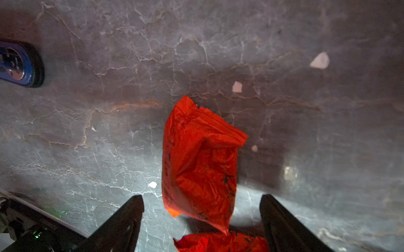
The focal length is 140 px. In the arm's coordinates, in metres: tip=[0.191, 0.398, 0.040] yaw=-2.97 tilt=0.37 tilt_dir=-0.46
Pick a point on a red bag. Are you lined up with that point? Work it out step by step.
Red bag: pixel (199, 163)
Spot straight below the gripper: (200, 205)
Error right in the image ≈ -0.003 m
Error up in the image ≈ 0.026 m
Image right, in the arm's axes = (cos(yaw), sin(yaw)) = (cos(-2.97), sin(-2.97)) = (-0.985, -0.171)
Image up, in the arm's axes = (-sin(yaw), cos(yaw)) = (0.171, -0.985)
Move = error right * image right + error up * image up = -0.003 * (-0.985, -0.171) + 0.026 * (0.171, -0.985) = (0.007, -0.025) m
Target = tip + move = (0.191, 0.398) + (0.007, -0.025) = (0.198, 0.373) m
Distance to move = sqrt(0.007^2 + (-0.025)^2) = 0.026 m
Lined up (within 0.02 m)? 0.026 >= 0.02, so no
